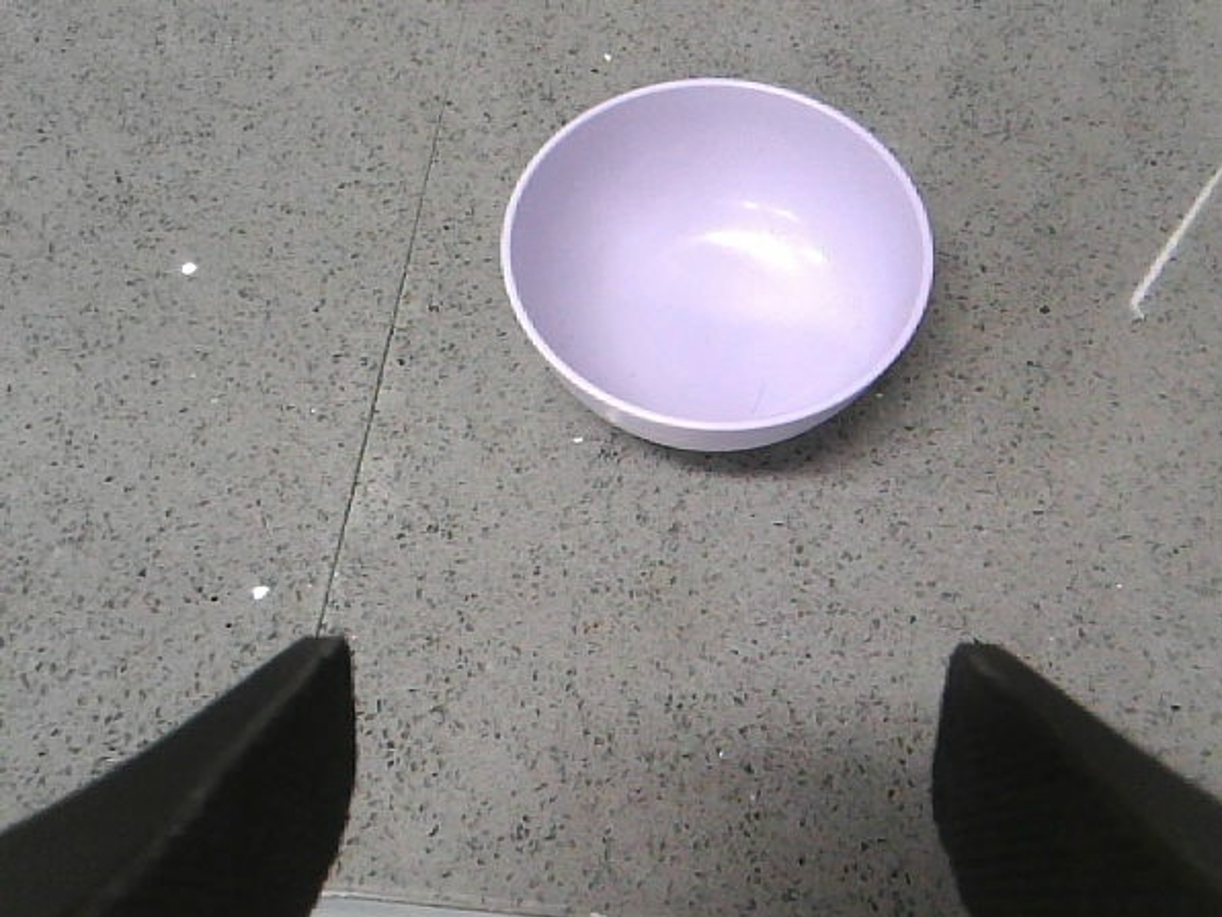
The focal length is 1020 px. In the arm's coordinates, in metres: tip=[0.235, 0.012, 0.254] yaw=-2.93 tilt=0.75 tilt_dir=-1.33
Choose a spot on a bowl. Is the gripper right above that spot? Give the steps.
Bowl: pixel (718, 247)
Going straight down, the gripper lands at: (655, 805)
Gap right in the picture ≈ 0.020 m
Gap up in the picture ≈ 0.190 m
Picture right, in the arm's axes = (cos(yaw), sin(yaw)) = (cos(-2.93), sin(-2.93)) = (-0.978, -0.210)
Picture up, in the arm's axes = (-sin(yaw), cos(yaw)) = (0.210, -0.978)
Move = gap right × picture right + gap up × picture up = 0.020 × (-0.978, -0.210) + 0.190 × (0.210, -0.978) = (0.020, -0.190) m
Goal = tip + move = (0.235, 0.012) + (0.020, -0.190) = (0.255, -0.178) m
Distance to move = √(0.020² + (-0.190)²) = 0.191 m
Lined up (within 0.02 m)? 0.191 ≥ 0.02, so no
